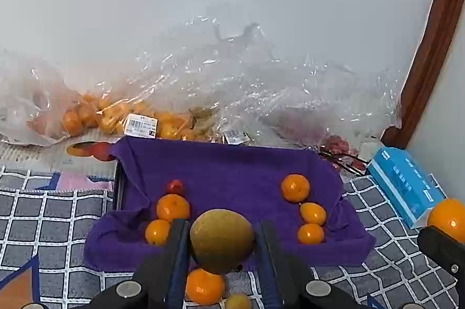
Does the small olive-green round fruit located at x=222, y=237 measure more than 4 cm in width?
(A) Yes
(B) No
B
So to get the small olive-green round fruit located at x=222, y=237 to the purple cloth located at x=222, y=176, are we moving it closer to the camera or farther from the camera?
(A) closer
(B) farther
B
